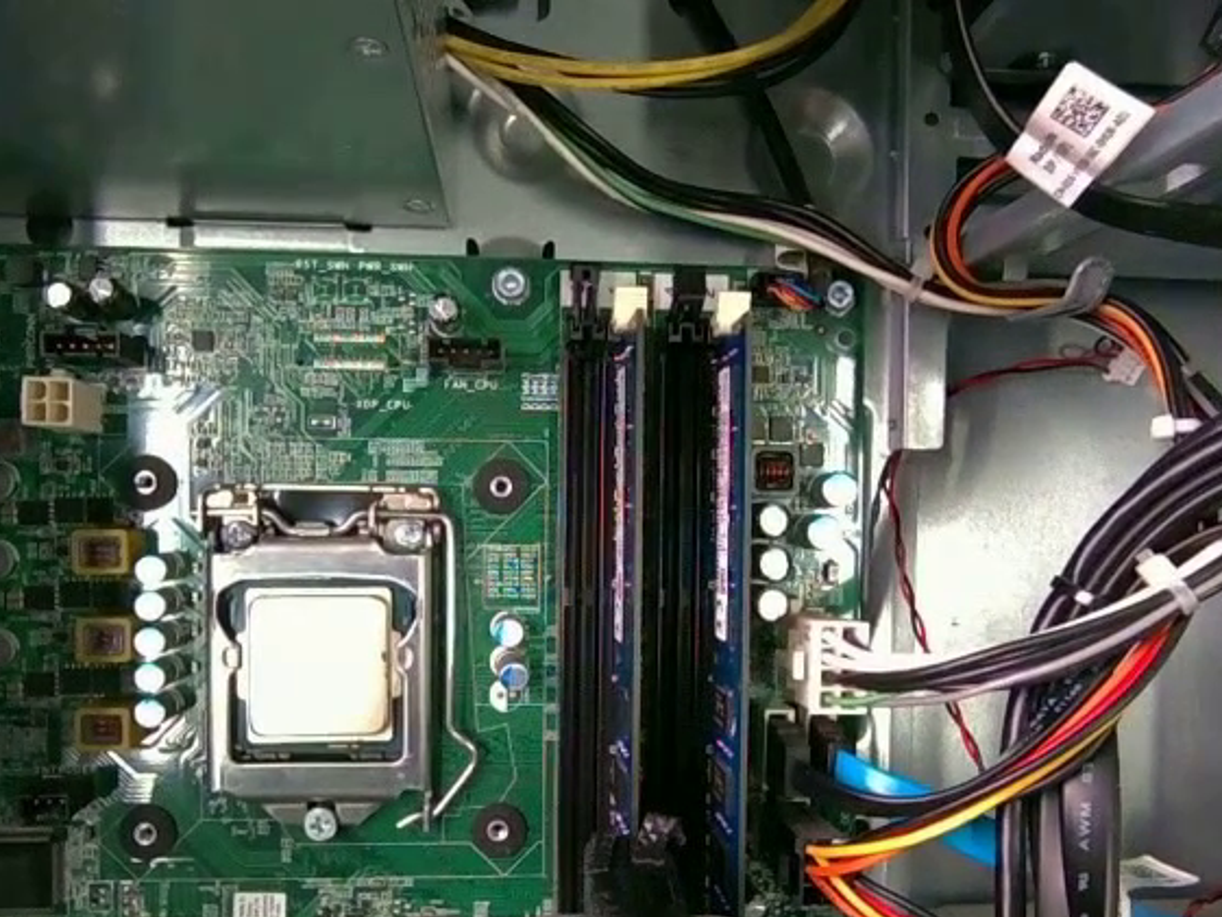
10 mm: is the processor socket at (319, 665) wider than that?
Yes.

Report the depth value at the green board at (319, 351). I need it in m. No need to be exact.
Roughly 0.19 m.

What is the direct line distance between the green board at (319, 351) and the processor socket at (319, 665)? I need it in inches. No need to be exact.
Roughly 3 in.

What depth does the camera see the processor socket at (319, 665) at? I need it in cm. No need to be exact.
Roughly 18 cm.

